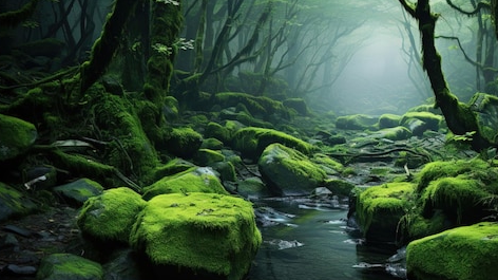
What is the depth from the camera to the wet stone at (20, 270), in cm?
435.2
